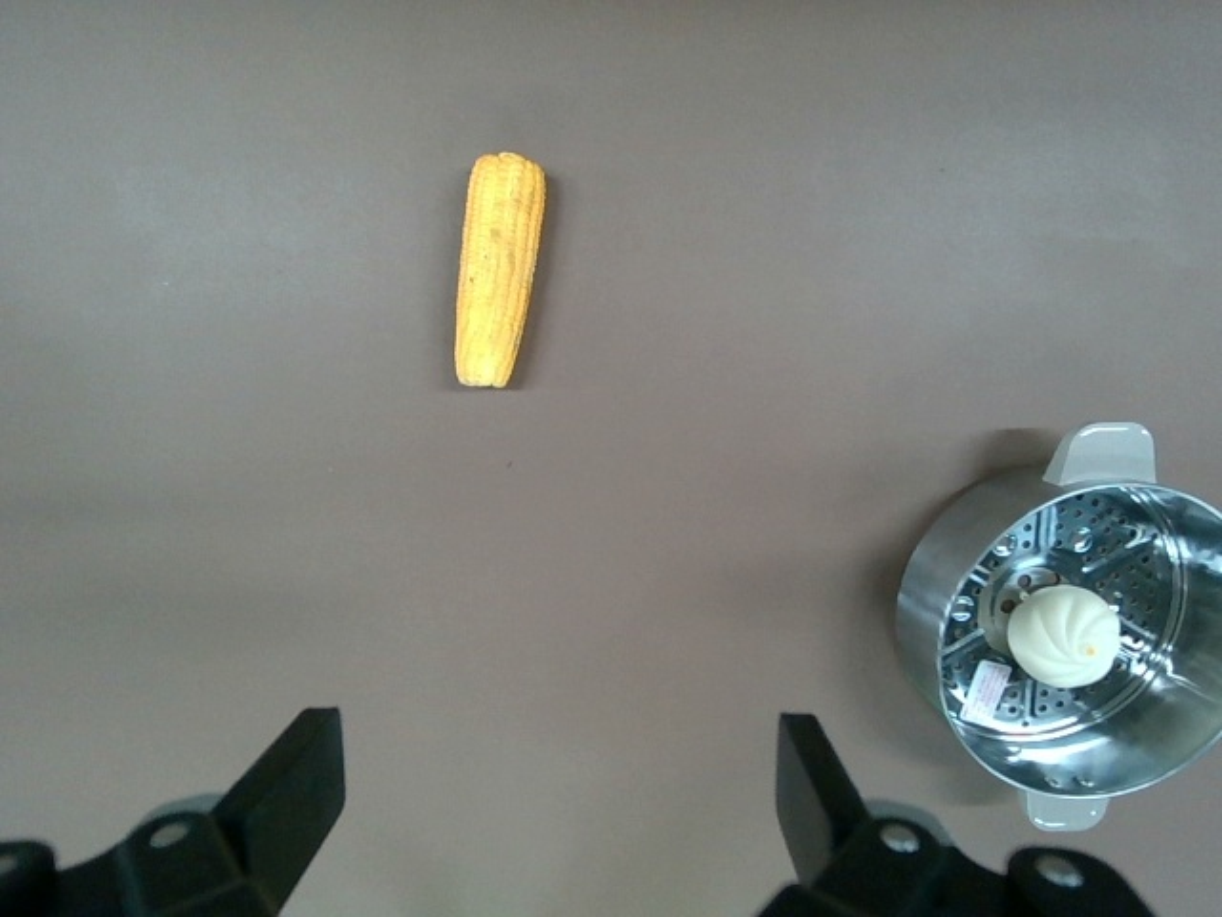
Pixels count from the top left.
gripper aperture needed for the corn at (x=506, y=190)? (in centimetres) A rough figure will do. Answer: around 5 centimetres
